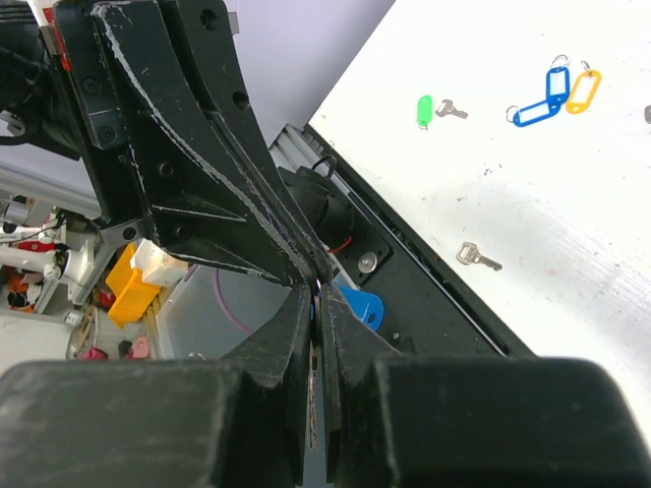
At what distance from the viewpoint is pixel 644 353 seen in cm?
31.9

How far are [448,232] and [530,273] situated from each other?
10.7 centimetres

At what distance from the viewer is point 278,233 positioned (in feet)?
0.47

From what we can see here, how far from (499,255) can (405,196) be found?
15.5 cm

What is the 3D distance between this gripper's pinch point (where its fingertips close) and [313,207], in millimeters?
349

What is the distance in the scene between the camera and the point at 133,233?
180 mm

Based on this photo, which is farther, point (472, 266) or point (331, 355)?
point (472, 266)

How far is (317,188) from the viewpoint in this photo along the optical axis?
49.3 centimetres

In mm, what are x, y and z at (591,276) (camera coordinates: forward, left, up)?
(359, -243, -30)

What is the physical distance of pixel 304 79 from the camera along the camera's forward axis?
74.2 centimetres

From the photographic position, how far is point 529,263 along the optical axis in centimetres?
40.0

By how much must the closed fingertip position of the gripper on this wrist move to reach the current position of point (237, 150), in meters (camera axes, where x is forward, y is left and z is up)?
(0.001, 0.029, 0.053)

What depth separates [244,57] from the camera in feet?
2.21

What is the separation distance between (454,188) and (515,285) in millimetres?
141

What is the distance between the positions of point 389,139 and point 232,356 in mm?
545

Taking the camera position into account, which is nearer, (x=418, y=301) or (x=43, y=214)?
(x=418, y=301)

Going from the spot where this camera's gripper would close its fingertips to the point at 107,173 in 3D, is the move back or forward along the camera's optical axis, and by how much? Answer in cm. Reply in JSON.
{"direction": "forward", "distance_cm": 1.9}

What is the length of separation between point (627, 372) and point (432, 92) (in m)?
0.40

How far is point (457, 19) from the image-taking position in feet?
1.84

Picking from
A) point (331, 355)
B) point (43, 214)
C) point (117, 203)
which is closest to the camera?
point (331, 355)

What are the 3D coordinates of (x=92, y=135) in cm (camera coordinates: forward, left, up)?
(15.3, 8.9, 4.1)

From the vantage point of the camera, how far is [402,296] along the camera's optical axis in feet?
1.61

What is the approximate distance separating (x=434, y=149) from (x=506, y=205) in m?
0.13

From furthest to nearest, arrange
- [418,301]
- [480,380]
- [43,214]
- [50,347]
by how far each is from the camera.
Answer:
[50,347] > [43,214] > [418,301] > [480,380]

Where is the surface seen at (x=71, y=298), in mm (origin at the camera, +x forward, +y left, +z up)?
(1313, 833, -185)

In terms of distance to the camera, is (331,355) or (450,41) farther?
(450,41)

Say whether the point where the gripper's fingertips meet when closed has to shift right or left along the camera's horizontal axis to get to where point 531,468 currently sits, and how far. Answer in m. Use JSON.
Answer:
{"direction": "right", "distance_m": 0.018}
